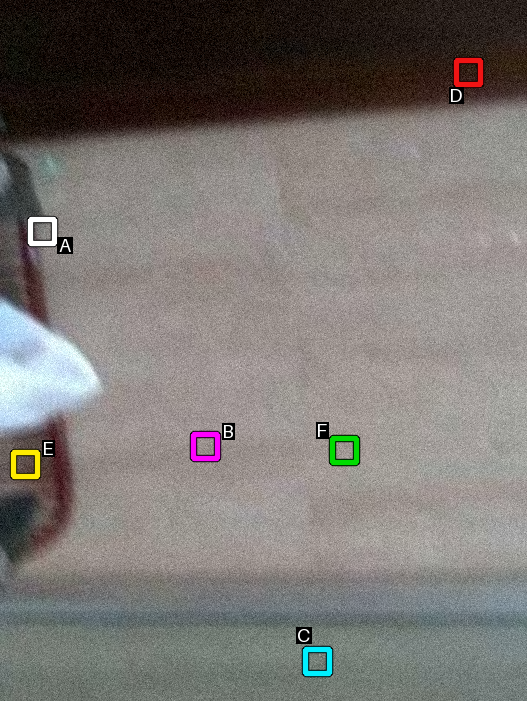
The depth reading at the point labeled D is 0.54 meters.
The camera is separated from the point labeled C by 0.63 meters.
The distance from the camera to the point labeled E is 0.61 meters.
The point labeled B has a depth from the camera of 0.61 meters.
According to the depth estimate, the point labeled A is 0.59 meters from the camera.
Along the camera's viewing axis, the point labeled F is 0.61 meters out.
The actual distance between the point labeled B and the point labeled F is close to 0.11 meters.
